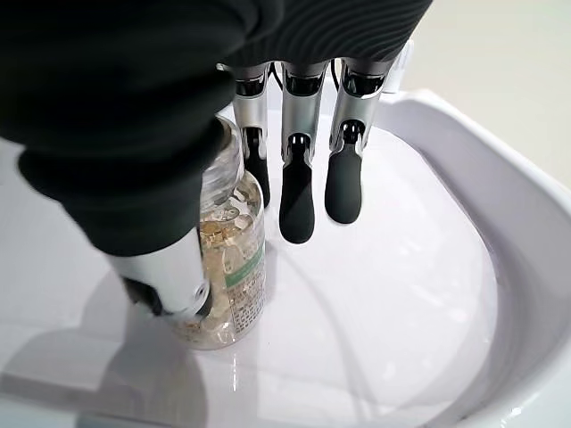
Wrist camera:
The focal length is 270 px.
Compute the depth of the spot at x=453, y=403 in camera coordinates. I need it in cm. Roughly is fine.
approx. 11 cm

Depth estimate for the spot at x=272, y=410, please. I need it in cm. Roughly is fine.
approx. 11 cm

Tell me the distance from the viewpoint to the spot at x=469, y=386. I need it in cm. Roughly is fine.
approx. 11 cm

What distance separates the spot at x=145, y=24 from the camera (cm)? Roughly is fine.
approx. 3 cm

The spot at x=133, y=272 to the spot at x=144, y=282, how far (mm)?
approx. 4 mm

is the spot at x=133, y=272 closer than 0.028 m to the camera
no

